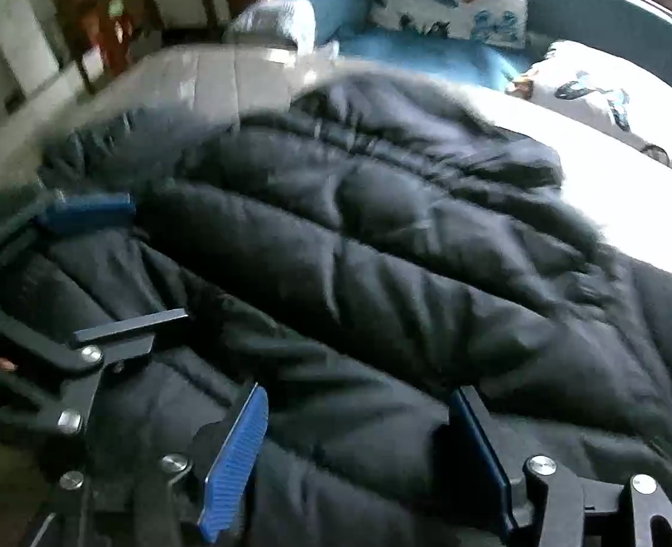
spatial distance the surface at <210, 281> to the jacket at pixel <385, 237>	2.9 inches
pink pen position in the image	can't see any pink pen
distance from camera to the surface at <181, 278>	6.0 inches
farther one between the surface at <365, 188> and the surface at <573, 37>	the surface at <573, 37>
